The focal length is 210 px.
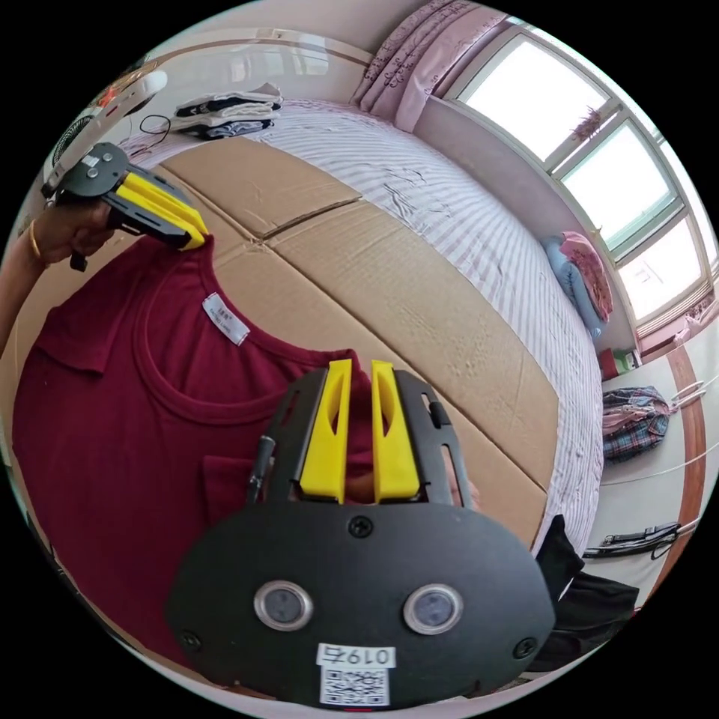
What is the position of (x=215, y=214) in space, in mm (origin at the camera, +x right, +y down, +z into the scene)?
(-302, -316, 318)

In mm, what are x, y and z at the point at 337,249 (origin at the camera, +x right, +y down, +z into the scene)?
(-42, -234, 394)

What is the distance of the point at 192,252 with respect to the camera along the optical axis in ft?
0.88

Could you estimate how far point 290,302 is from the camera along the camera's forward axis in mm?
317

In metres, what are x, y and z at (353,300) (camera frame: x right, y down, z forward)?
(-0.007, -0.110, 0.361)

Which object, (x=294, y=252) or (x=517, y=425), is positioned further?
(x=517, y=425)

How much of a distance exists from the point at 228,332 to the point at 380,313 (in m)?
0.25

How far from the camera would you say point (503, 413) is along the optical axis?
409mm

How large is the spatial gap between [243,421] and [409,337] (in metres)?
0.30

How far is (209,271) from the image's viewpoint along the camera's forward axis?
10.80 inches

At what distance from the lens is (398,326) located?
375 mm

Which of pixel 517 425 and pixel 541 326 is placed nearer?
pixel 517 425

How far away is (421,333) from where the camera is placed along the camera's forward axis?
0.39 metres

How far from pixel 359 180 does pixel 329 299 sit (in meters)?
0.60

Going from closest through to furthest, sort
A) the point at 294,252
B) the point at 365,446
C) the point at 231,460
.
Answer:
1. the point at 231,460
2. the point at 365,446
3. the point at 294,252

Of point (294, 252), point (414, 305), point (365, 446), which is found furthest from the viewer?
point (414, 305)

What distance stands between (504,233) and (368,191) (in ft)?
3.23

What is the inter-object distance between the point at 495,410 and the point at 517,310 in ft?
1.60

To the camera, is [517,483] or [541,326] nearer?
[517,483]

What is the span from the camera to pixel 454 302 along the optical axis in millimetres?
464

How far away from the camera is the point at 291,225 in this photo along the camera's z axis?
1.237ft

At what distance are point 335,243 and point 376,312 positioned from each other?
0.597ft

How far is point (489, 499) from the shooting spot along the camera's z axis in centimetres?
32.0
